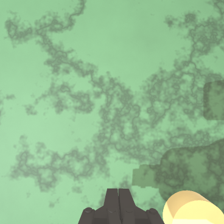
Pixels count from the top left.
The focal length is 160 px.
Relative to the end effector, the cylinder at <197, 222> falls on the right.
